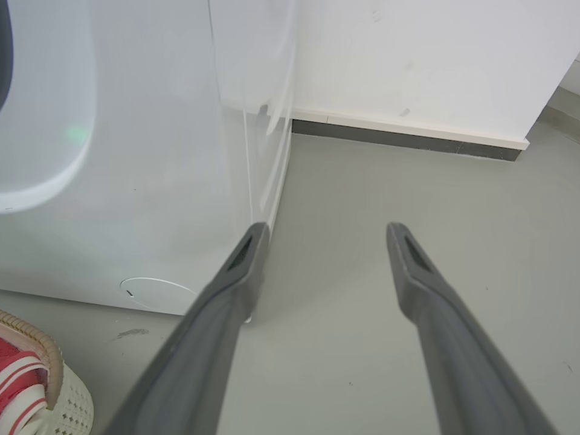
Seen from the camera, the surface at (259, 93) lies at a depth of 33.8cm.
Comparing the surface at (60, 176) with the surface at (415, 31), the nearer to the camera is the surface at (60, 176).
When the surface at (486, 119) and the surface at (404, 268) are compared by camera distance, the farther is the surface at (486, 119).
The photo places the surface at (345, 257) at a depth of 58.8cm.
